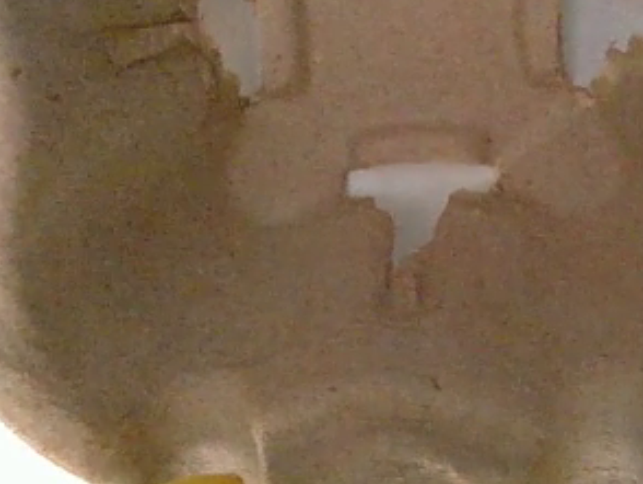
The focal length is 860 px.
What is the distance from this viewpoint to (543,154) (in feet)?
0.396

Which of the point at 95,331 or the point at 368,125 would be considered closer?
the point at 95,331

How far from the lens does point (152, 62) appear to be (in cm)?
10.9

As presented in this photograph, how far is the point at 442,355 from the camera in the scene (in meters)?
0.097

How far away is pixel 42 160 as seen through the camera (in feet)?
0.312

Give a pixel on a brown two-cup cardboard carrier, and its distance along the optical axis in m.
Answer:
(416, 128), 0.124 m

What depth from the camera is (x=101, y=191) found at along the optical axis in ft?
0.341

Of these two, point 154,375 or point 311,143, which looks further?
point 311,143

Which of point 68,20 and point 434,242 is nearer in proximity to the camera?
point 68,20

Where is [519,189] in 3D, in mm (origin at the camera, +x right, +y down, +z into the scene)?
(29, -8, 122)

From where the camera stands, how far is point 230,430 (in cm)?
10.0

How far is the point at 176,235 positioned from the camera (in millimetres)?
116

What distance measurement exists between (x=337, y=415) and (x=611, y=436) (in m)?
0.030

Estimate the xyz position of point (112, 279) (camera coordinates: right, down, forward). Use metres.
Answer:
(-0.024, 0.004, 0.107)

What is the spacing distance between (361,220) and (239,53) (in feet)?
0.098

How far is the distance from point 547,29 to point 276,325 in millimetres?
54

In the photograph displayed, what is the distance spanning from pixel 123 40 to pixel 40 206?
0.074ft

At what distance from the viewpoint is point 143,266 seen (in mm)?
111
